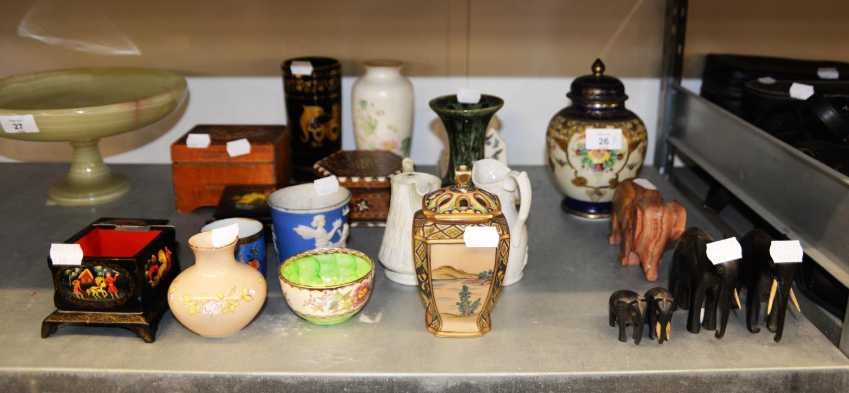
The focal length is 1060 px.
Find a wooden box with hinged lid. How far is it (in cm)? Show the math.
Position in the image: (224, 167)
Opposite edges: (174, 179), (288, 144)
Size in the image = √((288 - 174)² + (179 - 144)²) = 119 px
Physical size ≈ 16.0 cm
Depth = focal length × physical size / size in the image = 1060 × 16.0 / 119 = 142.5 cm
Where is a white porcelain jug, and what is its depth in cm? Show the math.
Position in the image: (507, 199)
Opposite edges: (496, 159), (521, 277)
Size in the image = √((521 - 496)² + (277 - 159)²) = 121 px
Physical size ≈ 13.9 cm
Depth = focal length × physical size / size in the image = 1060 × 13.9 / 121 = 121.8 cm
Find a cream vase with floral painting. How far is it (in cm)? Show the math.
Position in the image: (215, 290)
Opposite edges: (207, 231), (222, 336)
Size in the image = √((222 - 207)² + (336 - 231)²) = 106 px
Physical size ≈ 11.1 cm
Depth = focal length × physical size / size in the image = 1060 × 11.1 / 106 = 111.0 cm
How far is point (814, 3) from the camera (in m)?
1.548
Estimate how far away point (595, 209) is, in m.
1.439
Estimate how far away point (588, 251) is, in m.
1.338
